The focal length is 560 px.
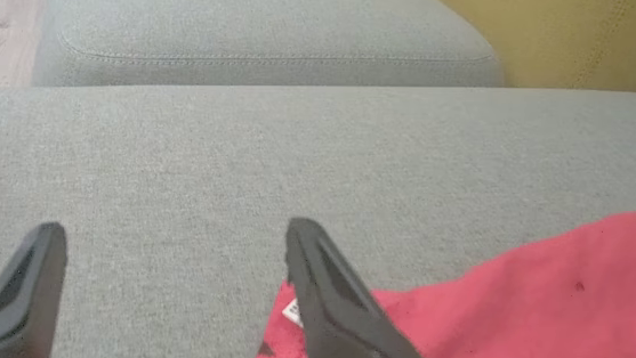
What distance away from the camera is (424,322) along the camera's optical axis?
23.9cm

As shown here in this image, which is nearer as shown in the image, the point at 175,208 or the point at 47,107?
the point at 175,208

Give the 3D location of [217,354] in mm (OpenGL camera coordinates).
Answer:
(-41, -73, -229)

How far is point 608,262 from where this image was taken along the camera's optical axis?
29.1cm

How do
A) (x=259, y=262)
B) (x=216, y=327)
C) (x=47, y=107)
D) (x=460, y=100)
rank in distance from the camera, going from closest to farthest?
(x=216, y=327)
(x=259, y=262)
(x=47, y=107)
(x=460, y=100)

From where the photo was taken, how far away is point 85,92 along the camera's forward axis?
0.419 metres

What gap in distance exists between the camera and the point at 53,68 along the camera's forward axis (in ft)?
1.890

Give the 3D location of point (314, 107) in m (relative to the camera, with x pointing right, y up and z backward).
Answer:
(-0.004, 0.054, -0.439)

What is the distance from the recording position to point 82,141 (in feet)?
1.111

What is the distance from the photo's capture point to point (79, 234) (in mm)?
265

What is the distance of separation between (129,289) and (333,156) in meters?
0.172

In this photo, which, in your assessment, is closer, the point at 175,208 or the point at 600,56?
the point at 175,208

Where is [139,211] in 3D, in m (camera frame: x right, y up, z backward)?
(-0.095, -0.018, -0.290)

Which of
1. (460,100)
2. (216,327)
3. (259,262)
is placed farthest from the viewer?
(460,100)

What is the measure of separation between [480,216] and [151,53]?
381 millimetres

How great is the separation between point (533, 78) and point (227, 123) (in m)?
0.509

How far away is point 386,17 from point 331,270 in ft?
2.185

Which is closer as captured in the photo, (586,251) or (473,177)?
(586,251)

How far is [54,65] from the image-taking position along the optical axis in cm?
57.2

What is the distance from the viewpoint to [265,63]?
0.616 meters

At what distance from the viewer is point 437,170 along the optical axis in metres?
0.380

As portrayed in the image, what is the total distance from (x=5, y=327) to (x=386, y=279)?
230 millimetres

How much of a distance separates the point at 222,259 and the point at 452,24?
1.930ft
